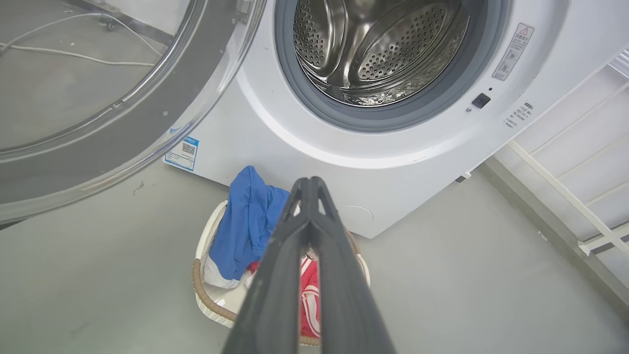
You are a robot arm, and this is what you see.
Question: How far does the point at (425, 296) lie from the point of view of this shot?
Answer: The point at (425, 296) sits 714 millimeters from the camera.

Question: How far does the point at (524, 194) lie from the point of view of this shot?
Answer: The point at (524, 194) sits 1626 millimeters from the camera.

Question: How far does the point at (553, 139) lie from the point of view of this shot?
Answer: The point at (553, 139) sits 1553 millimeters from the camera.

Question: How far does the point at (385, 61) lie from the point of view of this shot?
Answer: The point at (385, 61) sits 727 millimeters from the camera.

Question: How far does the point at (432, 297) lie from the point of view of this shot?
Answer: The point at (432, 297) sits 723 millimeters from the camera.

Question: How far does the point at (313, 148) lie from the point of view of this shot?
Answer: The point at (313, 148) sits 520 millimeters from the camera.

